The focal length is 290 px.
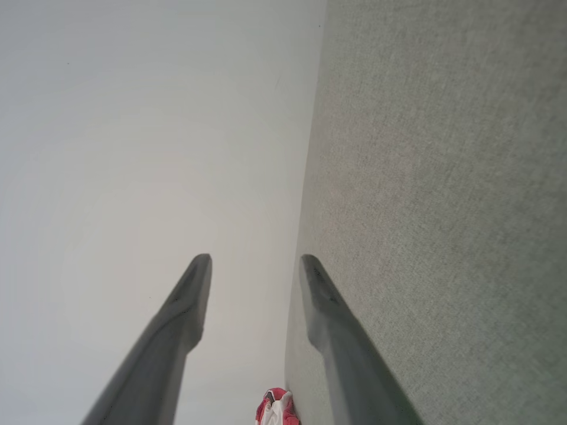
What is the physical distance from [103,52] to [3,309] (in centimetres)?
58.1

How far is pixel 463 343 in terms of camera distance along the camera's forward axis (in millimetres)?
141

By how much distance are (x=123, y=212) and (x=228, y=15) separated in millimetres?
397

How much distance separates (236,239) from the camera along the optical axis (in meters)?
0.62

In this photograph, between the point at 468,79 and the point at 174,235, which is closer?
the point at 468,79

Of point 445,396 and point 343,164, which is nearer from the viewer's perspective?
point 445,396

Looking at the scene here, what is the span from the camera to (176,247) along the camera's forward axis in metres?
0.60

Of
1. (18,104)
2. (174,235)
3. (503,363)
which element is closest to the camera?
(503,363)

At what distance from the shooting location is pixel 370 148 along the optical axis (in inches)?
8.38

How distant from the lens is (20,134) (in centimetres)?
43.7

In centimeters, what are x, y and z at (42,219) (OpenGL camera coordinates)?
(-46.3, -1.5, -50.9)

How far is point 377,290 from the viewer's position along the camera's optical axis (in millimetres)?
211

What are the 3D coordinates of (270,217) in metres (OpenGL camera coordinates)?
(-0.028, -0.011, -0.619)

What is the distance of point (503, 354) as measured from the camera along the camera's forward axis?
0.12 meters

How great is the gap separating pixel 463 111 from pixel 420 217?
56 millimetres

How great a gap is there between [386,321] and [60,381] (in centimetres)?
86.6

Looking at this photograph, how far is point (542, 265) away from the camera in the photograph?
0.11 metres

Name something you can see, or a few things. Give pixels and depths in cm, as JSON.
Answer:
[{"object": "garment", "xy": [277, 407], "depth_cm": 51.5}]
